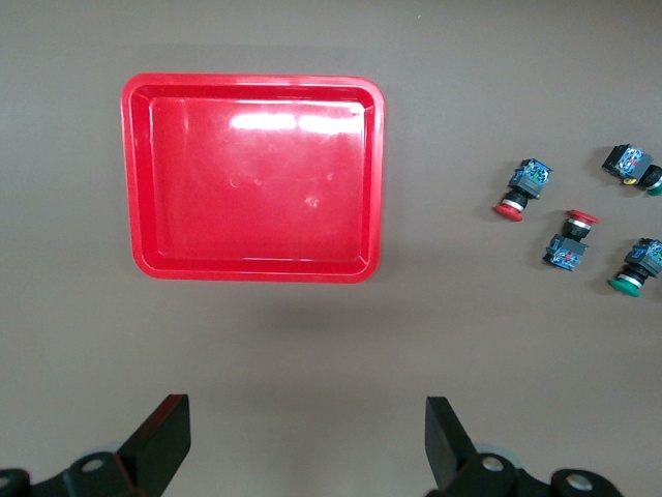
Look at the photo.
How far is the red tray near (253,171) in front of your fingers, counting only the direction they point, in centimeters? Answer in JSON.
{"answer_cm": 39.1}
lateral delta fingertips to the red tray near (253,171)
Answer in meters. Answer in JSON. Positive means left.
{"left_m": 0.099}
